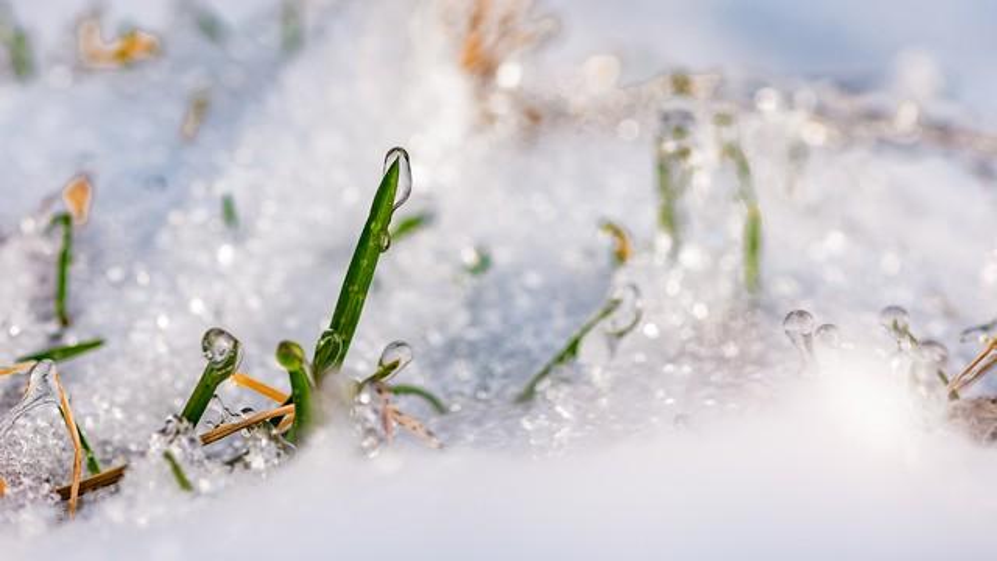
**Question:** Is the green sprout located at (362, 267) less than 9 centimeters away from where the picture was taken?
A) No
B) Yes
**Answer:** A) No

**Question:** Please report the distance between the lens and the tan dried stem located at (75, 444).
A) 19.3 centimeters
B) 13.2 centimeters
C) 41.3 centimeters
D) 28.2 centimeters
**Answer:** A) 19.3 centimeters

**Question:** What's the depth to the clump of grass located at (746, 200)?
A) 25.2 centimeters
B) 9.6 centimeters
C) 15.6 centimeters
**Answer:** A) 25.2 centimeters

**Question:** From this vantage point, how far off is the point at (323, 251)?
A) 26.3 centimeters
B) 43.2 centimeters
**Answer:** A) 26.3 centimeters

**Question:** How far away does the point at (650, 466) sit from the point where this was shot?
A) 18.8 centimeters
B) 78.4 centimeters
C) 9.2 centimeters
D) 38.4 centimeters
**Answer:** A) 18.8 centimeters

